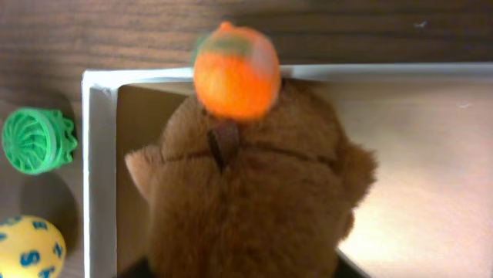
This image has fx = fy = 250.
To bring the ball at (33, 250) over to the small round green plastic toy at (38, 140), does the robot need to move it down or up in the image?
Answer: up
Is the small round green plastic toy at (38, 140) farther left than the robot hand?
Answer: yes
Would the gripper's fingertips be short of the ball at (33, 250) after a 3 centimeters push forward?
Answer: yes
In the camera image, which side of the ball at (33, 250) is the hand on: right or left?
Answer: right
